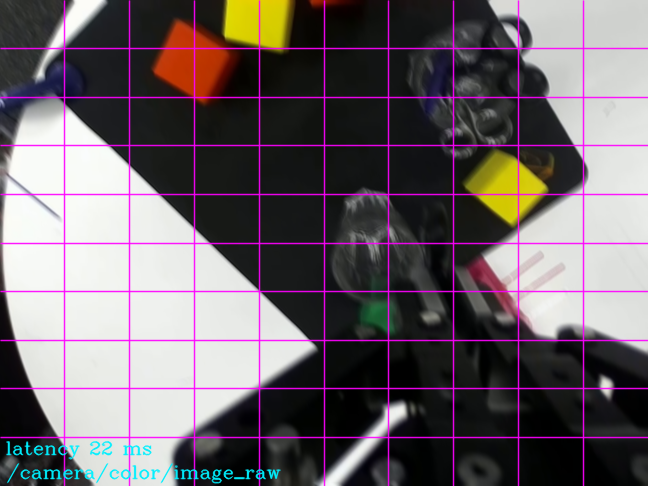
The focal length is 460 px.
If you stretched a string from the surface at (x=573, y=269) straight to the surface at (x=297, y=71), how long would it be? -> 38.2 centimetres
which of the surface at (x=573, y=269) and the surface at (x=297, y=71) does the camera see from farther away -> The surface at (x=573, y=269)
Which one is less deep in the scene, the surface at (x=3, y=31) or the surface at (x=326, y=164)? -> The surface at (x=326, y=164)
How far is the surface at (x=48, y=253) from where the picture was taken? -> 53.5 centimetres
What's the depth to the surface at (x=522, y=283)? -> 53.6 centimetres
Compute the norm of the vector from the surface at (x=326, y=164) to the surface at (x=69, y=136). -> 25.9 centimetres
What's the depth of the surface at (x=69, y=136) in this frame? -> 48.0 centimetres
